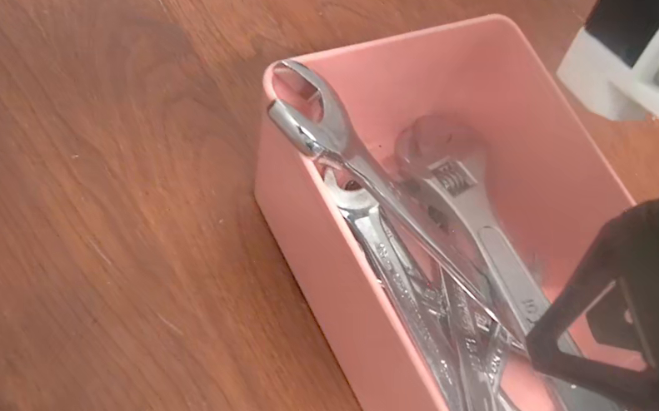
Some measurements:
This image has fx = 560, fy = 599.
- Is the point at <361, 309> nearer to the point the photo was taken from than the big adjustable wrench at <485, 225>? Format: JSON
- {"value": true}
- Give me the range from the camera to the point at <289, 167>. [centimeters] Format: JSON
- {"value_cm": 24.4}
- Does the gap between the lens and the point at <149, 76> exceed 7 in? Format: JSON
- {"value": true}
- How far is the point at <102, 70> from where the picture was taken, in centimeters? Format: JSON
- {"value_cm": 31.4}
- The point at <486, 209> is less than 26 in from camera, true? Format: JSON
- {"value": true}
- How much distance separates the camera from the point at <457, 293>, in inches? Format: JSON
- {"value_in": 11.7}
